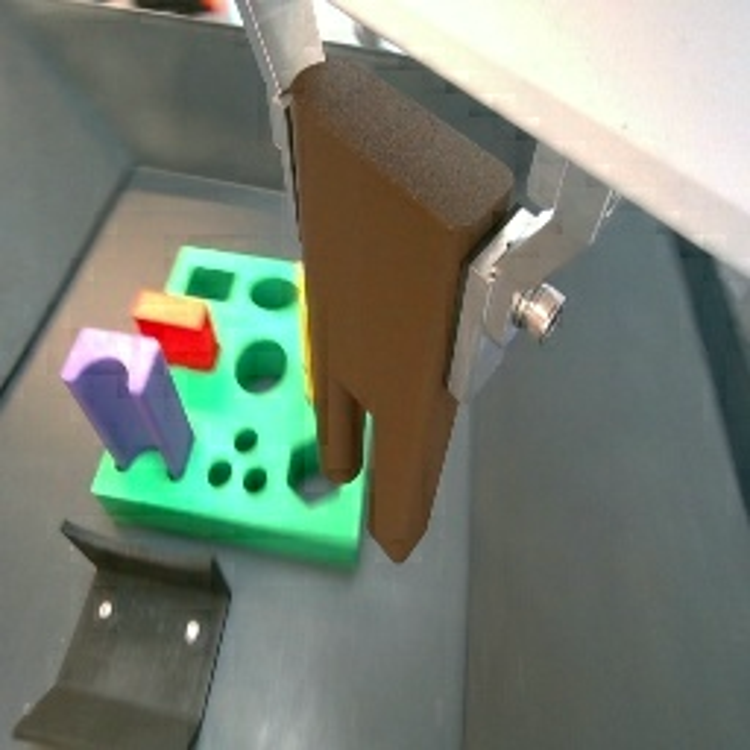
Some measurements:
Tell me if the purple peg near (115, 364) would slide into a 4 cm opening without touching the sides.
nope
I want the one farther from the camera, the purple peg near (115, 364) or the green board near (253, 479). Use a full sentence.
Between the green board near (253, 479) and the purple peg near (115, 364), the one that lies farther from the camera is the green board.
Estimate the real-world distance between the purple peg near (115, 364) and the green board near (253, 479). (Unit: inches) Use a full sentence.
As the crow flies, the purple peg near (115, 364) to the green board near (253, 479) is 5.3 in.
